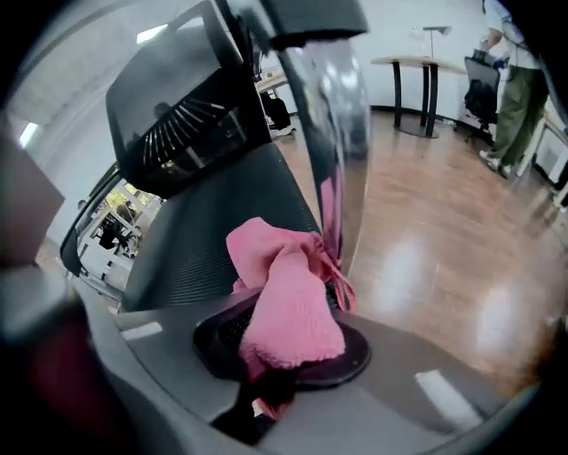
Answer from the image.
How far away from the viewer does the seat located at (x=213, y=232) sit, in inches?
around 7.4 inches
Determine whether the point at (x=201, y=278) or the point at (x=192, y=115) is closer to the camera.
the point at (x=201, y=278)
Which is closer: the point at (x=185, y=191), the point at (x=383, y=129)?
the point at (x=185, y=191)
